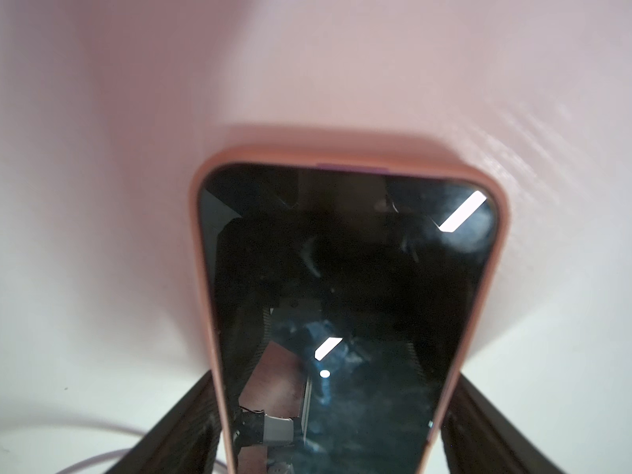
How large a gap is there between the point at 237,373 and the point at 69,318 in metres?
0.064

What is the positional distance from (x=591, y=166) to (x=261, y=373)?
3.85 inches

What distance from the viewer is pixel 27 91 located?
0.066 metres

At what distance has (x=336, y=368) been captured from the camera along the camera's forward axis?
76mm

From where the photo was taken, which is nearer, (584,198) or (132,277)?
(584,198)

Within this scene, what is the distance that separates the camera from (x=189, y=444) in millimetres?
68

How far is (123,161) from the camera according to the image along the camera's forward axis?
71mm

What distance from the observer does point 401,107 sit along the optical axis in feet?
0.193

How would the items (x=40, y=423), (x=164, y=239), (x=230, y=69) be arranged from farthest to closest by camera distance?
1. (x=40, y=423)
2. (x=164, y=239)
3. (x=230, y=69)

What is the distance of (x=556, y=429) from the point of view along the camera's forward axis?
0.099 metres

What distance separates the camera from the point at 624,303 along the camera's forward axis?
74 mm

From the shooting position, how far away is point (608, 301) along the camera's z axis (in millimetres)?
74

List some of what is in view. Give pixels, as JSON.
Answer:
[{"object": "pink-cased phone", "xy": [342, 287]}]

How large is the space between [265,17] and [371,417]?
10.1cm

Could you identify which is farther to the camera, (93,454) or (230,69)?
(93,454)

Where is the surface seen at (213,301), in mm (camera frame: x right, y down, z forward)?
(-28, 16, 73)

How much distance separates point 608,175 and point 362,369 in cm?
7.6

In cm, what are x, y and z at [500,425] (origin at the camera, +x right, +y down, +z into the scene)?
(4.5, 4.3, 6.3)
